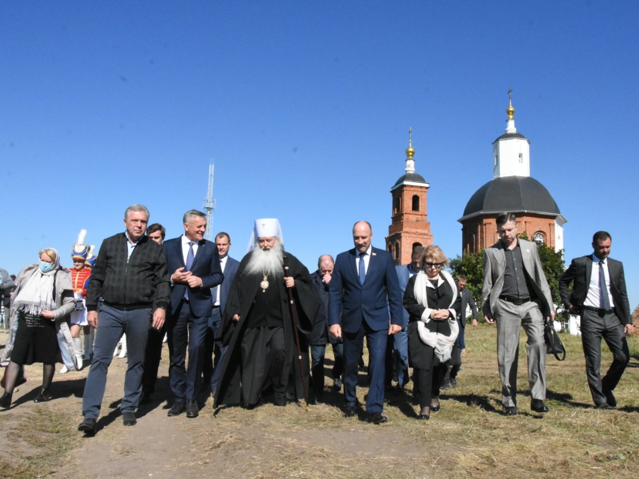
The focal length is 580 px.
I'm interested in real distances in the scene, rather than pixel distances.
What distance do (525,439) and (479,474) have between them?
1134mm

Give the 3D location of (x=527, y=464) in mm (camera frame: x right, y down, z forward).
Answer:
(1618, 1752, 4460)

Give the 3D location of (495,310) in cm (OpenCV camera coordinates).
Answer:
(204, 83, 665)

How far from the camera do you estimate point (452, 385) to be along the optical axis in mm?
8938

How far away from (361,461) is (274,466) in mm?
706

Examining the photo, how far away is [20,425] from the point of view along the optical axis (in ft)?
19.7

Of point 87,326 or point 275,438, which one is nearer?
point 275,438

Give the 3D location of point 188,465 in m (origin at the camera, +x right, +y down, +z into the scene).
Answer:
(-1.03, 1.78, 4.57)

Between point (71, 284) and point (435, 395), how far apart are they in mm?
4786

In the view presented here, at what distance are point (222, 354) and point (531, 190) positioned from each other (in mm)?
58037

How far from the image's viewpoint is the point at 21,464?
15.3 feet

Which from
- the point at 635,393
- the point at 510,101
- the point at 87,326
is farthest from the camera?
the point at 510,101

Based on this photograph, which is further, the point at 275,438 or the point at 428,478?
the point at 275,438

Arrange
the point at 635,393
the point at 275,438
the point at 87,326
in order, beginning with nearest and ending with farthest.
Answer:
the point at 275,438 < the point at 635,393 < the point at 87,326

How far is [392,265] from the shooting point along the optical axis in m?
6.71

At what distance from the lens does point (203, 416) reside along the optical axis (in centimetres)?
658

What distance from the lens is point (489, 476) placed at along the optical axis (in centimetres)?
420

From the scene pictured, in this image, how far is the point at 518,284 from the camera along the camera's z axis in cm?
655

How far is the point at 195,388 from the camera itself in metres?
6.75

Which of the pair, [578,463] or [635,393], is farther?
[635,393]

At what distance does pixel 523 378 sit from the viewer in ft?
31.5

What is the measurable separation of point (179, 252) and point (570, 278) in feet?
16.3

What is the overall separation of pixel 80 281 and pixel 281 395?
15.7 feet
